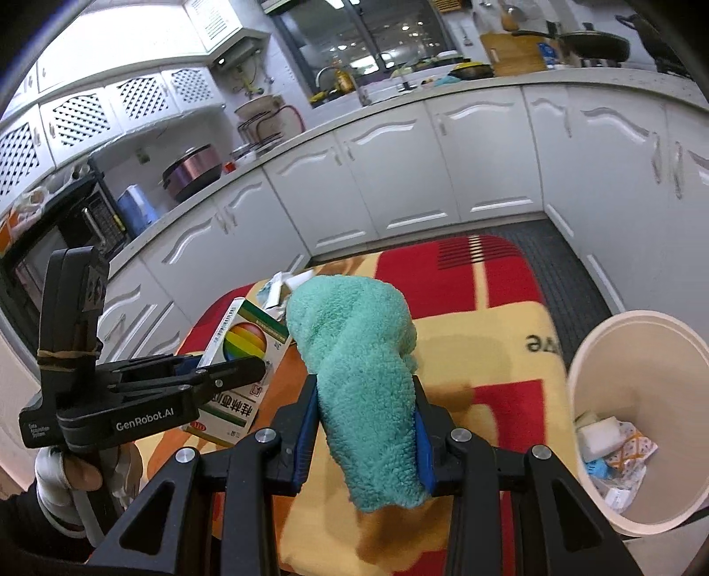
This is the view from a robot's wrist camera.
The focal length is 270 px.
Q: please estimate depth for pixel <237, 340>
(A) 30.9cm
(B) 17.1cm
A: B
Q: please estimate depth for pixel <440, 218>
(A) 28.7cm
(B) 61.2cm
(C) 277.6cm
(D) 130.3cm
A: D
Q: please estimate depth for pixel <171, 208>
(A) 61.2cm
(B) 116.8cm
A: B
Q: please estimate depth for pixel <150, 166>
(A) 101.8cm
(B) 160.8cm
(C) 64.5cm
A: A
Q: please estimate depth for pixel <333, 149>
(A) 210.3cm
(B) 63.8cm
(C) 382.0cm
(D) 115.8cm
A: D
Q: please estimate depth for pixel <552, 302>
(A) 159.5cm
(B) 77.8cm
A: B
